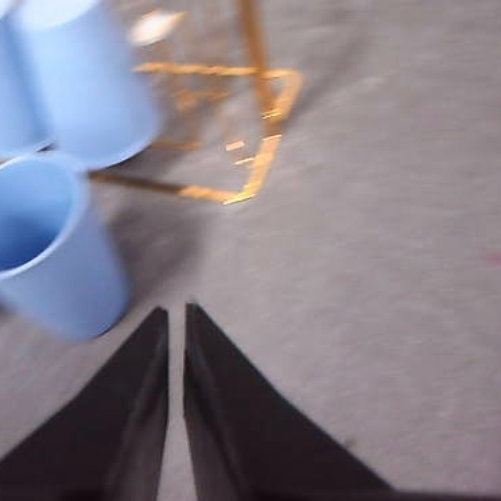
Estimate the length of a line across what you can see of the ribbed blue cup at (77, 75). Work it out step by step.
Real size ≈ 6.7 cm
Opposite edges: (39, 92), (132, 53)
Size in pixels = sqrt((132 - 39)^2 + (92 - 53)^2) = 101 px
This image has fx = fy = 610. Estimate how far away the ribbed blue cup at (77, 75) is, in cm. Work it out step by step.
Depth = focal length * real size / size in pixels = 610 * 6.7 / 101 = 40.5 cm
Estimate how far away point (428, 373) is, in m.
0.320
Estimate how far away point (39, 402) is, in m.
0.379
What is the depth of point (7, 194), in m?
0.364
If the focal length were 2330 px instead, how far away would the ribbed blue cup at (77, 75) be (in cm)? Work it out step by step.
Depth = focal length * real size / size in pixels = 2330 * 6.7 / 101 = 154.6 cm
